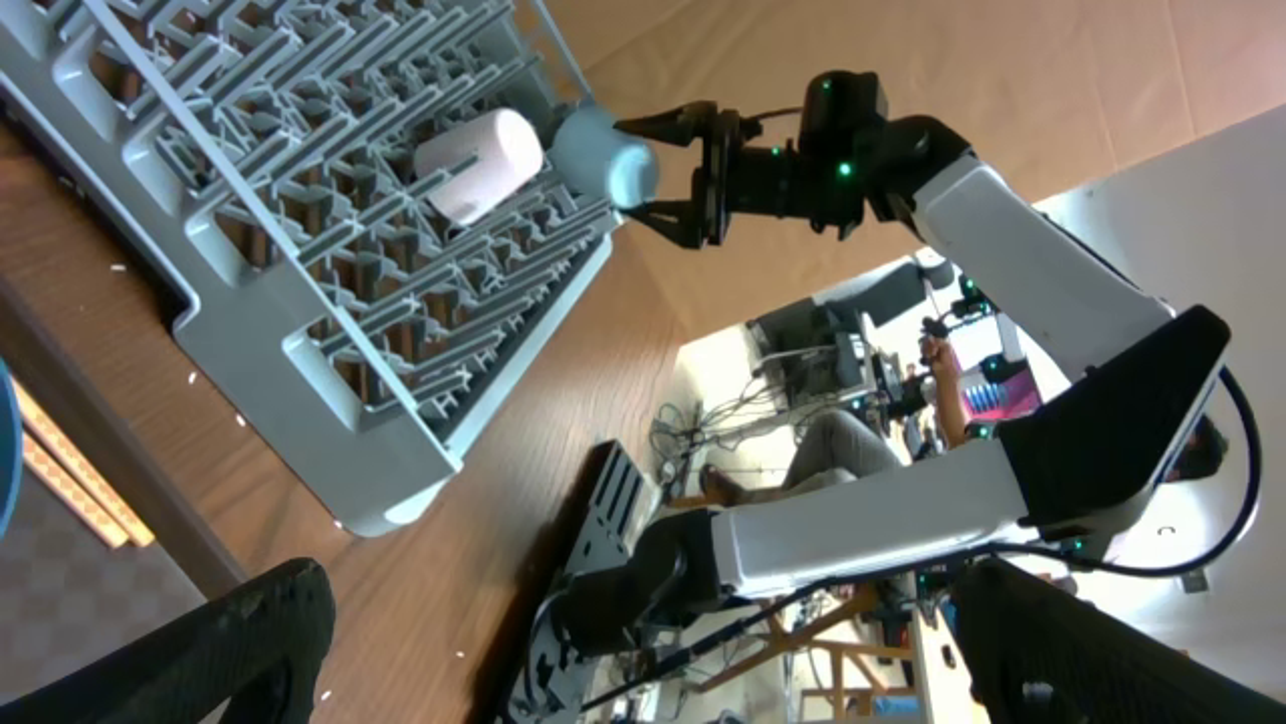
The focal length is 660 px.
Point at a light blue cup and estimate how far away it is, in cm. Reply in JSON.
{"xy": [605, 159], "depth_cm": 58.2}
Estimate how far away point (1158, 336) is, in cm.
35.4
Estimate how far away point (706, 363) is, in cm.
326.1
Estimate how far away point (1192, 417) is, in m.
0.338
